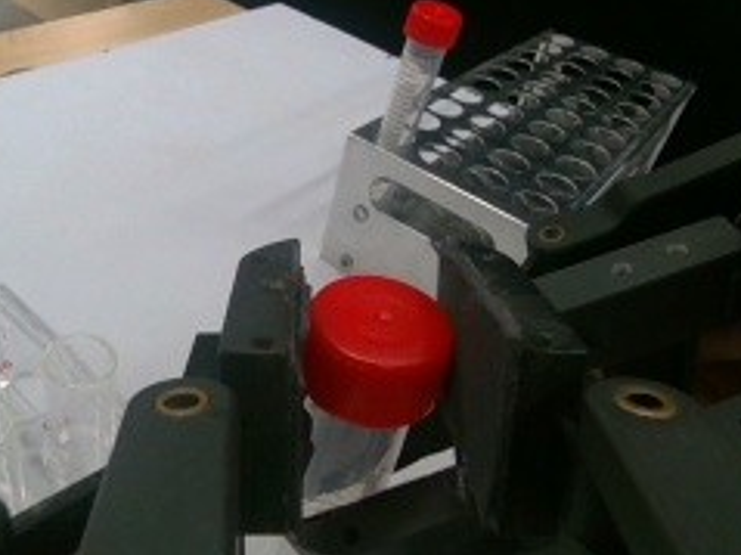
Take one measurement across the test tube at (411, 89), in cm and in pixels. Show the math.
Real size ≈ 6.5 cm
Edges: (391, 151), (441, 1)
Size in the image = √((441 − 391)² + (151 − 1)²) = 158 px
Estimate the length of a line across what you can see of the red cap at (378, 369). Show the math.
Real size ≈ 2.2 cm
Edges: (378, 277), (378, 426)
Size in the image = 426 − 277 = 149 px
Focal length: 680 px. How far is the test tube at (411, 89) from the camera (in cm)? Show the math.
Distance = focal length × real size / size in the image = 680 × 6.5 / 158 = 28.0 cm
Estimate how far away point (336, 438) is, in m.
0.093
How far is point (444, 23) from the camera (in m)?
0.264
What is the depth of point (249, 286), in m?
0.091
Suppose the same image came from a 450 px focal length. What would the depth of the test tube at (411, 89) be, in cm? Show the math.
Distance = focal length × real size / size in the image = 450 × 6.5 / 158 = 18.5 cm
